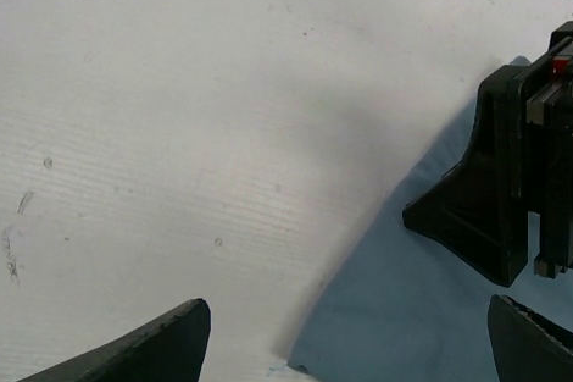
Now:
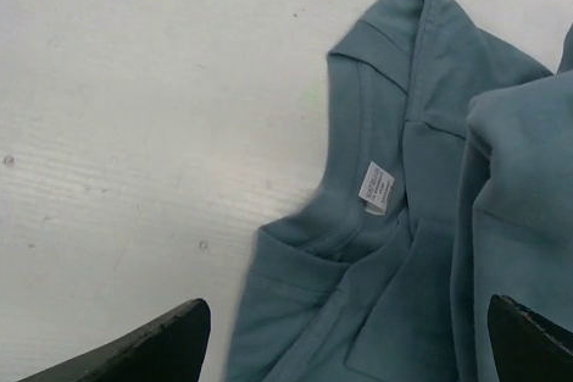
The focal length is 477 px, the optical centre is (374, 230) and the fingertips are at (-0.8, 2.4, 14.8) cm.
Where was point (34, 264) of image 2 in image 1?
[69, 256]
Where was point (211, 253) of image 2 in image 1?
[225, 249]
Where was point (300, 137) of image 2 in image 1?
[307, 146]
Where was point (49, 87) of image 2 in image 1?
[84, 97]
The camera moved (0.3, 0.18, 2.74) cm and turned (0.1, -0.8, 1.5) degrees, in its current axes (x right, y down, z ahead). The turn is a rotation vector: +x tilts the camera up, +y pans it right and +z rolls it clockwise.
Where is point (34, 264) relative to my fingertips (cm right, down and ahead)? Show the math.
Match in image 1: (69, 256)
Lens distortion: small
With the camera's turn undone = (69, 256) rotated by (-0.1, 0.8, -1.5) degrees = (79, 264)
Parallax in x = 79 − 34 = 45 px
Pixels from centre = 79 − 374 = -295 px
Depth = (focal length × move right − pixels from centre × move ahead) / parallax = (477 × 0.3 − (-295) × 2.74) / 45 = (143.1 − (-808.3)) / 45 = 951.4 / 45 = 21.1 cm
Right of the camera ≈ -15.3 cm
Down from the camera ≈ 1.5 cm
From the fingertips = (right, down, depth) − fingertips = (-15.3, 1.5, 21.1) − (-0.8, 2.4, 14.8) = (-14.5, -0.9, 6.3) cm
Would the fingertips close on that exact spot? no
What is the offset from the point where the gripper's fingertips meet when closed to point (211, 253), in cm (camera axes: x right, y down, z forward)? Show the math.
Match in image 1: (225, 249)
Lens distortion: small
With the camera's turn undone = (225, 249) rotated by (-0.1, 0.8, -1.5) degrees = (233, 254)
Parallax in x = 233 − 211 = 22 px
Pixels from centre = 233 − 374 = -141 px
Depth = (focal length × move right − pixels from centre × move ahead) / parallax = (477 × 0.3 − (-141) × 2.74) / 22 = (143.1 − (-386.34)) / 22 = 529.44 / 22 = 24.1 cm
Right of the camera = (x − centre x) × depth / focal length = (211 − 374) × 24.1 / 477 = -8.2 cm
Down from the camera = (y − centre y) × depth / focal length = (253 − 230) × 24.1 / 477 = 1.2 cm
From the fingertips = (right, down, depth) − fingertips = (-8.2, 1.2, 24.1) − (-0.8, 2.4, 14.8) = (-7.4, -1.2, 9.3) cm
Would the fingertips close on that exact spot? no
